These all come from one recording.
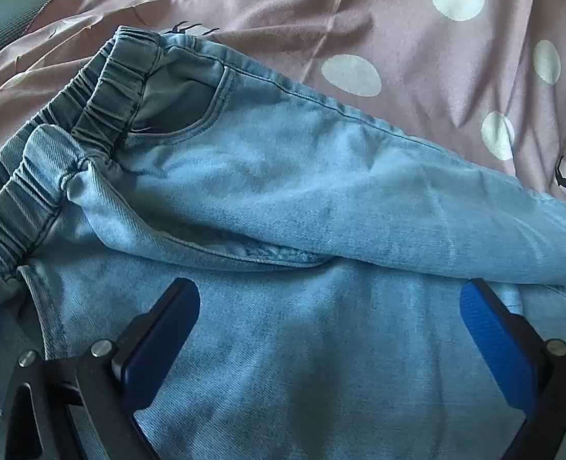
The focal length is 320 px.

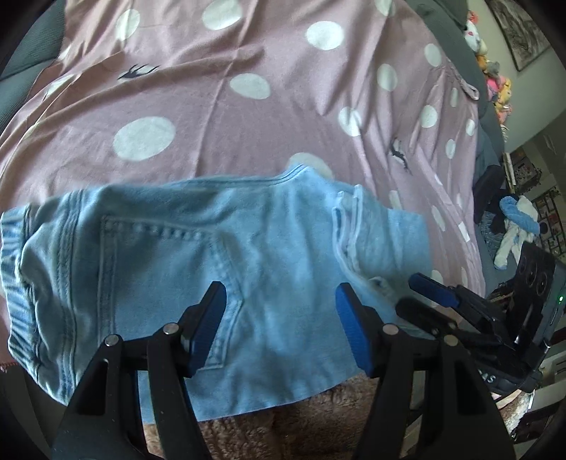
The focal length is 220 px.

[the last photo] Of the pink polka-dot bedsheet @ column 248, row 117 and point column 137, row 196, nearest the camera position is point column 137, row 196.
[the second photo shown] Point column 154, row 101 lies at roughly 8.0 inches from the camera.
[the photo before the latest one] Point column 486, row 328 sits 3.4 inches from the camera.
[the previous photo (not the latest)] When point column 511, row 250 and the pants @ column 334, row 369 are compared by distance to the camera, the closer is the pants @ column 334, row 369.
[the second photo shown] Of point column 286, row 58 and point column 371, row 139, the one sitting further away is point column 371, row 139.
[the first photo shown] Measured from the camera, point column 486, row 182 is 9.5 inches away.
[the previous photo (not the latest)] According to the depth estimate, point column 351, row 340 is 5.7 inches from the camera.
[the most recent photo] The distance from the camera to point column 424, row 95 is 15.6 inches.
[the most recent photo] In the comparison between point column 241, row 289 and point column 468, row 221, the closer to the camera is point column 241, row 289.
